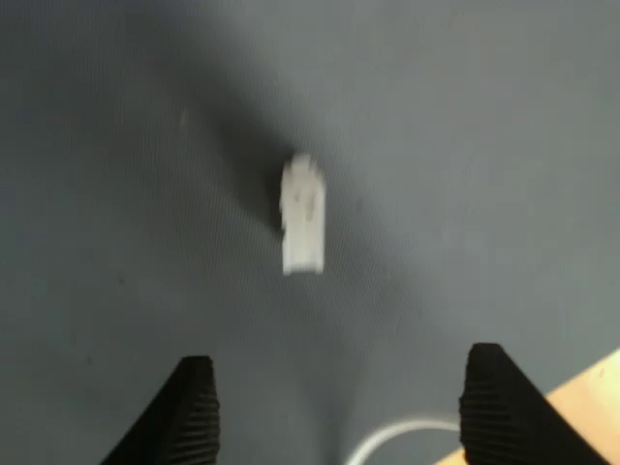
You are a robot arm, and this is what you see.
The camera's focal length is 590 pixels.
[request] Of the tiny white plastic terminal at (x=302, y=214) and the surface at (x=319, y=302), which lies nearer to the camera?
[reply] the tiny white plastic terminal at (x=302, y=214)
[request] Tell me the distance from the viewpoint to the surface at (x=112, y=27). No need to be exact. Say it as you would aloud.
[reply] sixteen centimetres
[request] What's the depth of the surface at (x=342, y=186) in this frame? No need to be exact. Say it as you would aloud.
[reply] nineteen centimetres
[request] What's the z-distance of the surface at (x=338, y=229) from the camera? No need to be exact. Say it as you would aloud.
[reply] nineteen centimetres
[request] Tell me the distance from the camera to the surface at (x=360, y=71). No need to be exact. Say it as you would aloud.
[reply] seventeen centimetres
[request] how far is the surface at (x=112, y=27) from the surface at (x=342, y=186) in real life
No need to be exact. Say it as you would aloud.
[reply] eight centimetres
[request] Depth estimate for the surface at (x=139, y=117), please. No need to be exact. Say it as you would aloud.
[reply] eighteen centimetres
